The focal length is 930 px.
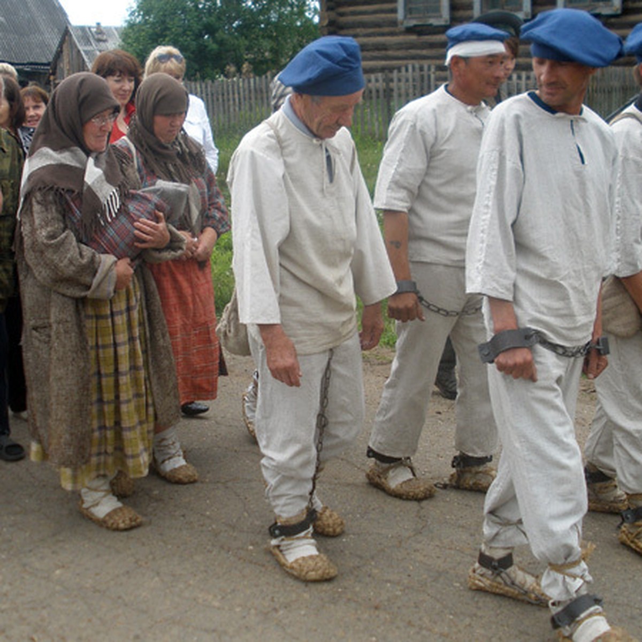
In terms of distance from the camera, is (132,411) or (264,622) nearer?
(264,622)

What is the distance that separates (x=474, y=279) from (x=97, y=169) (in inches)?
65.1

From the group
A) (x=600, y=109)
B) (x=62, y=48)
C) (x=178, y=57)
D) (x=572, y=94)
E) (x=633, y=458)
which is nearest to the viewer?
(x=572, y=94)

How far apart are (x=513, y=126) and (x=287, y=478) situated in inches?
58.5

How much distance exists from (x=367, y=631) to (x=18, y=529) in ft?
5.32

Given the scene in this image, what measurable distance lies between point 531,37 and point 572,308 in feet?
2.80

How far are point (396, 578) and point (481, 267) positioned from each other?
1256mm

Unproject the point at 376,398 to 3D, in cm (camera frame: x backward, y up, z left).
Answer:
(-564, -47, -34)

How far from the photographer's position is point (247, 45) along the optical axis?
3425 centimetres

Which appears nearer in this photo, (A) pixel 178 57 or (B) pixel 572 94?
(B) pixel 572 94

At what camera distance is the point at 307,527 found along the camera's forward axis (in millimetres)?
3520

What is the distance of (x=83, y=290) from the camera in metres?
3.69

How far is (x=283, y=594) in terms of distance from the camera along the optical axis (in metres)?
3.32

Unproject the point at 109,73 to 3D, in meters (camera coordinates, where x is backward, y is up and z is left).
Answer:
(-5.19, 1.38, 1.18)

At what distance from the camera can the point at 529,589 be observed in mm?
3242

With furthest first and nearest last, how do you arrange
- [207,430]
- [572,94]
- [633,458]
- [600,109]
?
[600,109] → [207,430] → [633,458] → [572,94]

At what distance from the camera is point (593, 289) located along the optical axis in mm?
3041

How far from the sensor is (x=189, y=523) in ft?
12.8

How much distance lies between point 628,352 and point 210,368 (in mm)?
1933

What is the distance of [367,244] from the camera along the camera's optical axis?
3643 mm

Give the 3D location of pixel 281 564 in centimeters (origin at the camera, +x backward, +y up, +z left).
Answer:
(-350, -92, 15)

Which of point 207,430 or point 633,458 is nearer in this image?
point 633,458

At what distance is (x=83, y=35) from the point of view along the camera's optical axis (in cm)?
3938
